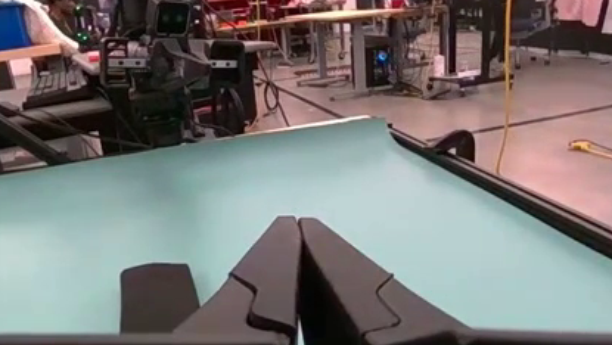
Checking point <435, 151> against point <68, 205>, the farther from the camera turns out to be point <435, 151>.
The straight-line distance between point <326, 329> and point <577, 170> is 112.0 inches.
The scene depth at point <379, 322> is 2.5 inches.
The distance from the camera to point <99, 208> is 20.3 inches.
